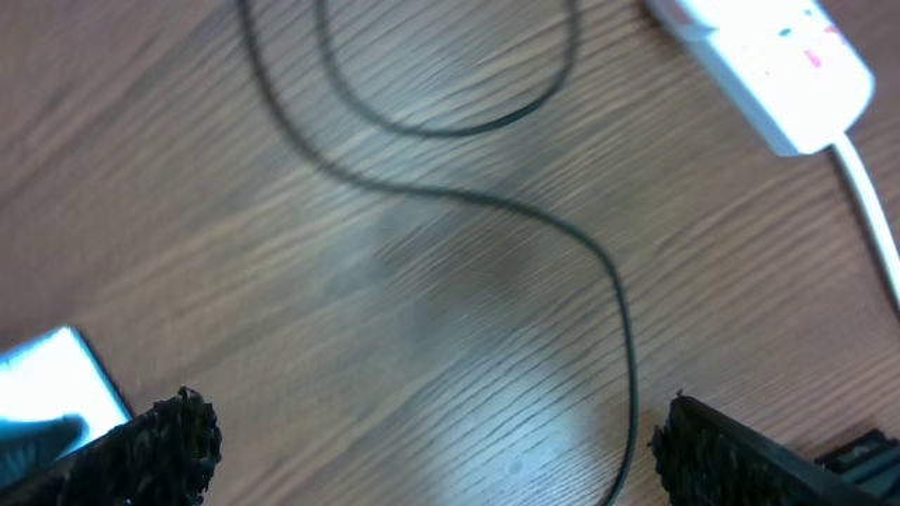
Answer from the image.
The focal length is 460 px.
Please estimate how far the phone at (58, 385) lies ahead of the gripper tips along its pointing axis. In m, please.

Close to 0.169 m.

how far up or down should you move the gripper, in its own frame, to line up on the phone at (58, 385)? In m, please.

You'd move 0.141 m down.

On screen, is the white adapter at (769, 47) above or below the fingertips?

In the image, the white adapter at (769, 47) is above the fingertips.

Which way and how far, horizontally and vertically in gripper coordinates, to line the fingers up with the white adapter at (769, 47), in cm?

It's 19.4 cm right and 7.0 cm up.

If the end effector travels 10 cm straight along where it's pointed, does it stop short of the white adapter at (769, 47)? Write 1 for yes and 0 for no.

1

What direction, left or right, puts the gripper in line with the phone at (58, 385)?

Pretty sure it's left.

